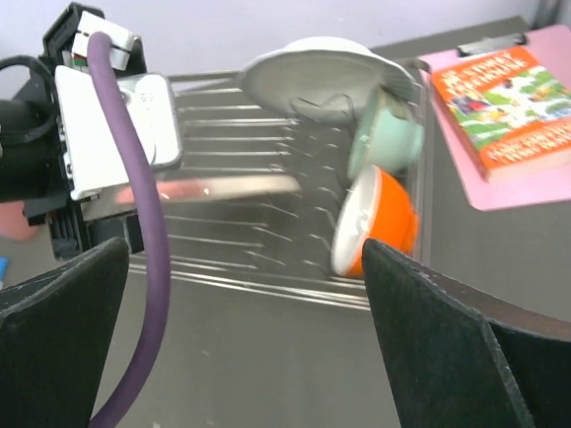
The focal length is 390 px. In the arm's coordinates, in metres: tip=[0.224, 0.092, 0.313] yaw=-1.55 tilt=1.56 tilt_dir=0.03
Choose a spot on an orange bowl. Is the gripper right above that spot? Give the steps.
Orange bowl: at (377, 211)
Going straight down, the gripper lands at: (334, 404)
Offset right in the image ~ 0.069 m
Offset up in the image ~ 0.126 m
Image right, in the arm's axes = (cos(yaw), sin(yaw)) = (cos(-1.55), sin(-1.55)) = (0.021, -1.000)
Image up, in the arm's axes = (-sin(yaw), cos(yaw)) = (1.000, 0.021)
Move = offset right * image right + offset up * image up = 0.069 * (0.021, -1.000) + 0.126 * (1.000, 0.021) = (0.127, -0.066) m
Goal = tip + move = (0.224, 0.092) + (0.127, -0.066) = (0.351, 0.026) m
Length of the move = sqrt(0.127**2 + (-0.066)**2) = 0.143 m
Lined up (within 0.02 m)? 0.143 >= 0.02, so no
